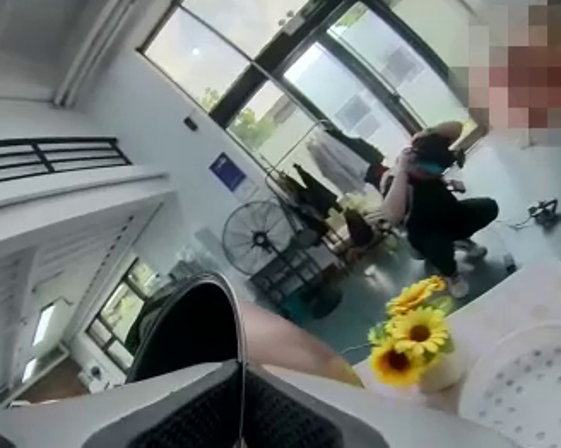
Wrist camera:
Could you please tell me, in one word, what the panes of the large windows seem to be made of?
Glass
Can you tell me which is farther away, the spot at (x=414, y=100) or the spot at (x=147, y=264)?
The spot at (x=147, y=264).
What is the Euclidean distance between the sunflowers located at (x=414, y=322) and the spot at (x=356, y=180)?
Approximately 263 centimeters.
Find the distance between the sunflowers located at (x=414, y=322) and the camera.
Approximately 40 centimeters.
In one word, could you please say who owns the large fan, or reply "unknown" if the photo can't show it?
Unknown
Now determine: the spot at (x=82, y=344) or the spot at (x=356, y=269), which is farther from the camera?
The spot at (x=82, y=344).
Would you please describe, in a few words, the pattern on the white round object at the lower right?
Many small holes
